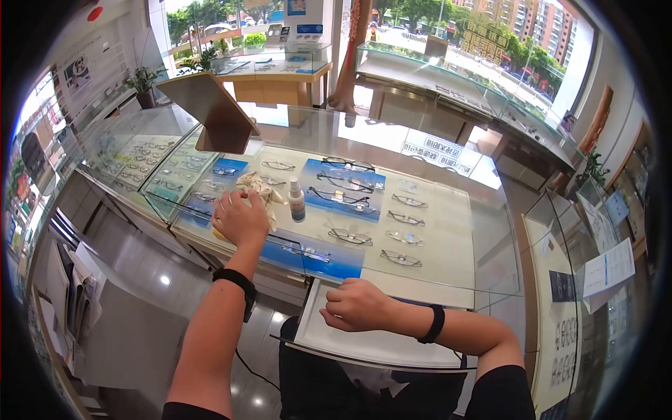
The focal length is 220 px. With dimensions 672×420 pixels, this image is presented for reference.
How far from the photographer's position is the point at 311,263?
597mm

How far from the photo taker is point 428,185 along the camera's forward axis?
2.712ft

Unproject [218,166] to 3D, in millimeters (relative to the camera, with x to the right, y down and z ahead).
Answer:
(-488, -209, 799)

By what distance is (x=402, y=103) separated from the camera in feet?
5.927

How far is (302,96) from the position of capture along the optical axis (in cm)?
177.3

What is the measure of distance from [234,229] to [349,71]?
1998 millimetres

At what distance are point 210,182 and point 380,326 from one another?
773 millimetres

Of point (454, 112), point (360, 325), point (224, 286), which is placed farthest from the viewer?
point (454, 112)

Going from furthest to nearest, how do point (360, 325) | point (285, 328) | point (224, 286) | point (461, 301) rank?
point (285, 328), point (461, 301), point (360, 325), point (224, 286)

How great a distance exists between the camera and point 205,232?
666 millimetres

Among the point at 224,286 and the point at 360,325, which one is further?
the point at 360,325

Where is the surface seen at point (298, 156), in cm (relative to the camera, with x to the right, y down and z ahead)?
(-14.9, -24.3, 85.2)

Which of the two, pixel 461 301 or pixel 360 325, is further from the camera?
pixel 461 301

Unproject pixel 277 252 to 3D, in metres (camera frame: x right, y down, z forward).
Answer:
(-0.167, 0.106, 0.609)

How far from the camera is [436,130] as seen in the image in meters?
1.892

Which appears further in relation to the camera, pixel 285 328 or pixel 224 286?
pixel 285 328

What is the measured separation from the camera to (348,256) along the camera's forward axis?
606 millimetres

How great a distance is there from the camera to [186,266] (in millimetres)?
1226

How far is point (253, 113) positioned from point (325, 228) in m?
3.204

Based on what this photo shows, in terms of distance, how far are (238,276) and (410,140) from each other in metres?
2.911

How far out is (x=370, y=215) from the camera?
0.701 metres

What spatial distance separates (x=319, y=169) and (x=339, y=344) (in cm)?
59.6

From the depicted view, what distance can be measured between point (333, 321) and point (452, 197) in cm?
70.9
